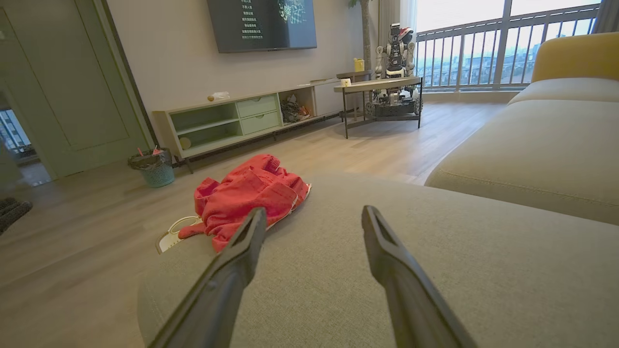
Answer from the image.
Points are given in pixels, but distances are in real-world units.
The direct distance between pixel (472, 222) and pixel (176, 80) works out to 2.22 metres.
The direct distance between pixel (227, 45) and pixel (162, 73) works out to 0.57 metres.
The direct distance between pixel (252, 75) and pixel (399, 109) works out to 1.54 metres.
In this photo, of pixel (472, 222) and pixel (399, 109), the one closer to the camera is pixel (472, 222).
